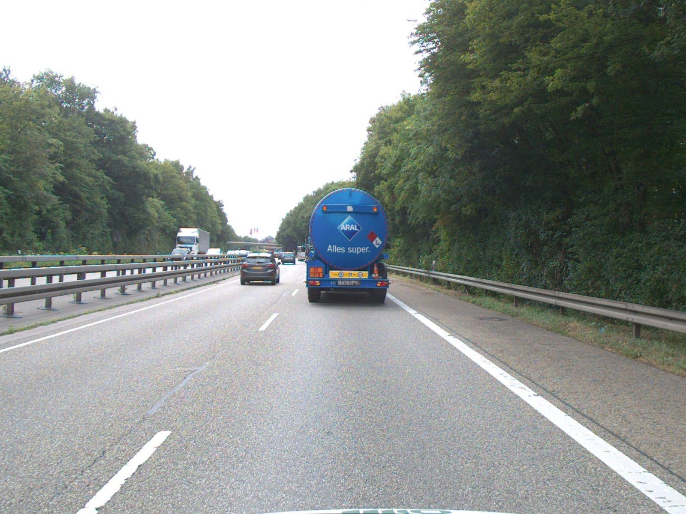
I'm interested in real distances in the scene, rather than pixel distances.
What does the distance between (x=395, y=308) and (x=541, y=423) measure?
44.6 ft

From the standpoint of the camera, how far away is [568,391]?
7.99m

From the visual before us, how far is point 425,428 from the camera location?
20.1 ft

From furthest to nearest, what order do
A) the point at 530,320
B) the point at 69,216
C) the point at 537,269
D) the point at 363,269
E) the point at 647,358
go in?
the point at 69,216
the point at 537,269
the point at 363,269
the point at 530,320
the point at 647,358

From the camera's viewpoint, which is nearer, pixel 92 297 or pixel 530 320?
pixel 530 320

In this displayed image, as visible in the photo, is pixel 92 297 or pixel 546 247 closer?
pixel 92 297

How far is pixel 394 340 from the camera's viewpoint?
12438mm

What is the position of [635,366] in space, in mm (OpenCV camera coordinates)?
(4187, 1487, 9814)

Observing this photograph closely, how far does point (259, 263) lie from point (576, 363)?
2338cm

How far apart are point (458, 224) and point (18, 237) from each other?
3737 cm

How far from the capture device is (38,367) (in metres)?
9.21

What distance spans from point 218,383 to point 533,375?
4076mm

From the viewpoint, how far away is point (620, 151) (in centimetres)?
1962

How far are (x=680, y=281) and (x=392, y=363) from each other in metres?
8.52

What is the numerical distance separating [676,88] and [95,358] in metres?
14.1

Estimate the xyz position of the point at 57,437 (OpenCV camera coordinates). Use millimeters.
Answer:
(-2358, 1418, 5787)

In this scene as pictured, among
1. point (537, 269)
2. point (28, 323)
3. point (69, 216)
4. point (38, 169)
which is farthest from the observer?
point (69, 216)

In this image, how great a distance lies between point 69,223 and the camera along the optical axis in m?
67.1

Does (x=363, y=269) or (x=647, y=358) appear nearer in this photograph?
(x=647, y=358)

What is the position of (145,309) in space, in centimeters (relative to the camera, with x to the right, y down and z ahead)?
(-526, 134, 1860)

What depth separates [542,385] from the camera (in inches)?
328

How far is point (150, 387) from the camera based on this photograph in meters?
7.94

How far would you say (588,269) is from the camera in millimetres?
20405
